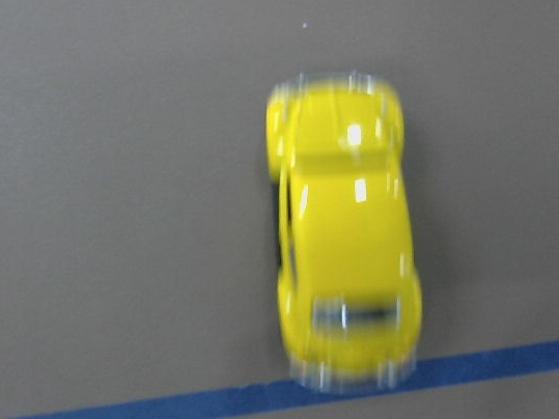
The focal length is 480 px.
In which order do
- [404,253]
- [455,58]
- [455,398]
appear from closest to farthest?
[404,253] < [455,398] < [455,58]

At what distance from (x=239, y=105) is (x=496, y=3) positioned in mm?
116

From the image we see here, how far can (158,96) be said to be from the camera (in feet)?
0.645

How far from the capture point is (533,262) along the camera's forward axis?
0.183m

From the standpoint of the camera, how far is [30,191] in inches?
7.45

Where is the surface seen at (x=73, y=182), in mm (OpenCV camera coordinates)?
(-81, -11, 190)

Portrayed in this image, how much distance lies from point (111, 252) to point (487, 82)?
0.164 metres

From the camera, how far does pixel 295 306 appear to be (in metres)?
0.151

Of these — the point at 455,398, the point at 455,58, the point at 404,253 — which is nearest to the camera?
the point at 404,253

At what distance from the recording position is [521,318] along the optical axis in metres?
0.179

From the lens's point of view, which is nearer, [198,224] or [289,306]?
[289,306]

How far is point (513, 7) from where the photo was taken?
0.203 metres

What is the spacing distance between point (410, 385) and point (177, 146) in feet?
0.416

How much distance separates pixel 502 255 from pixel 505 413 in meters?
0.057

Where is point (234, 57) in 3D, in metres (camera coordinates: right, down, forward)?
(-0.018, -0.063, 0.200)

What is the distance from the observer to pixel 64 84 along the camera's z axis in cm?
19.8

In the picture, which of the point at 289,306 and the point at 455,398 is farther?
the point at 455,398

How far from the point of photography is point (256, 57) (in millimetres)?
200

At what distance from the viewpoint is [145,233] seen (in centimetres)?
18.6

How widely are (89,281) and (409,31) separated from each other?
0.533ft

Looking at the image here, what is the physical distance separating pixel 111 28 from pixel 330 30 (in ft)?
0.299

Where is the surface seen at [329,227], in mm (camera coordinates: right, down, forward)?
(15, 6, 148)
